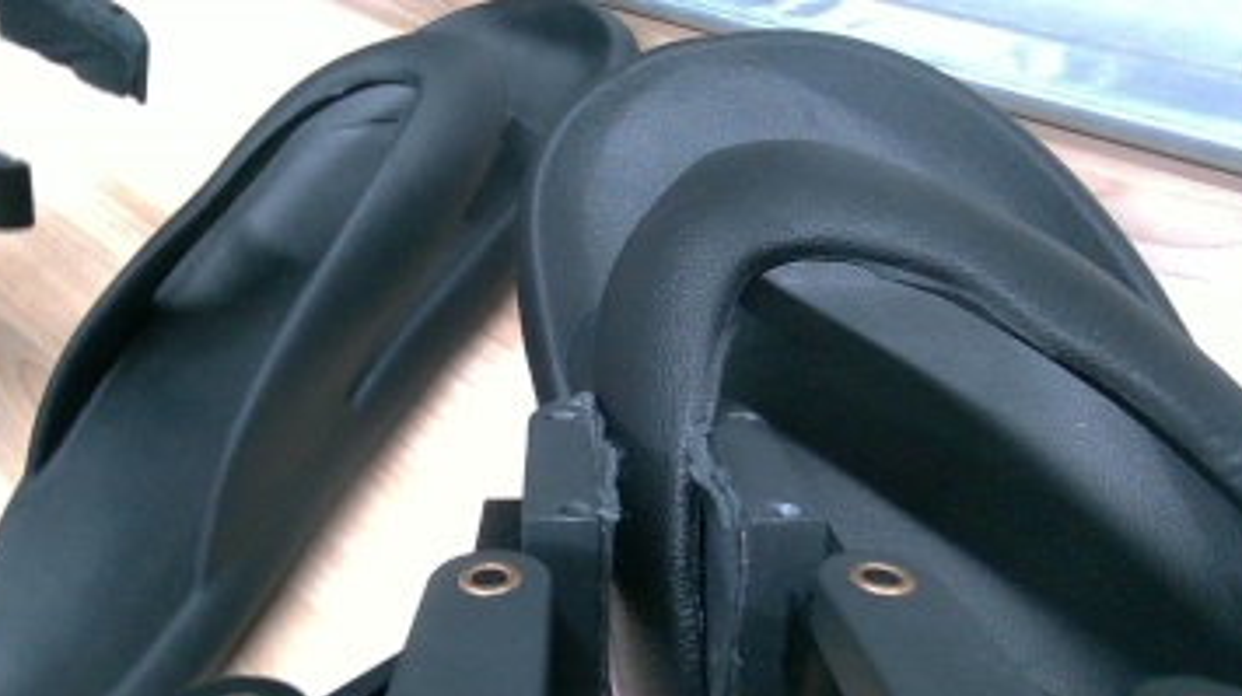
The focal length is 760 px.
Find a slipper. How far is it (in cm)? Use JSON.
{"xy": [267, 334], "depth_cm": 18.7}
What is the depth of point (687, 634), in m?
0.09
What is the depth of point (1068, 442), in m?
0.12
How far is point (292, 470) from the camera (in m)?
0.19
